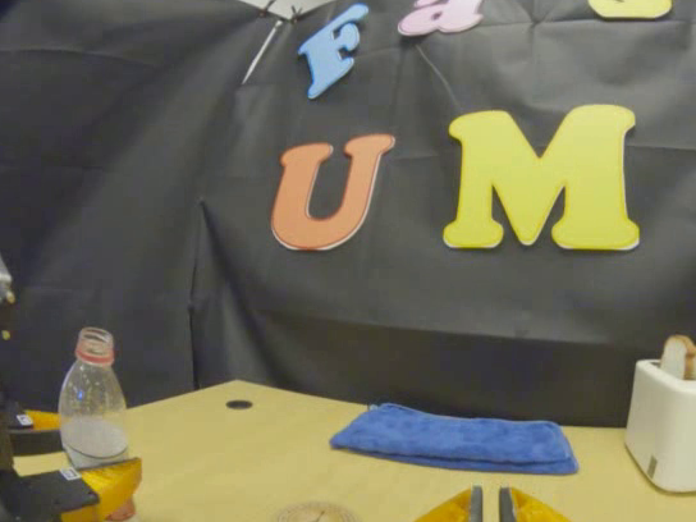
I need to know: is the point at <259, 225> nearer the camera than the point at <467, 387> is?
no
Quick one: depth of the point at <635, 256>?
approx. 53.7 cm
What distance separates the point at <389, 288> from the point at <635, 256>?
approx. 46.3 cm
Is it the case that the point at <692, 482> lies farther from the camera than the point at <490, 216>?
no
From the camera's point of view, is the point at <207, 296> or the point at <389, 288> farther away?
the point at <207, 296>
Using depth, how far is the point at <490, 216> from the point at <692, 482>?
approx. 59.5 cm
